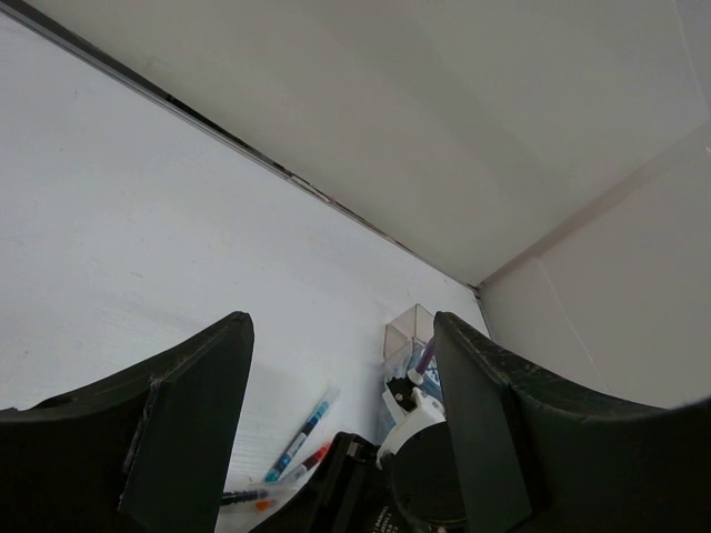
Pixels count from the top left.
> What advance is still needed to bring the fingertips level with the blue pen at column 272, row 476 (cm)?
1.8 cm
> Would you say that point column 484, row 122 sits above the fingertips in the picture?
yes
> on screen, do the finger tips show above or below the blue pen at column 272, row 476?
above
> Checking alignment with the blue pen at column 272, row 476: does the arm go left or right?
left
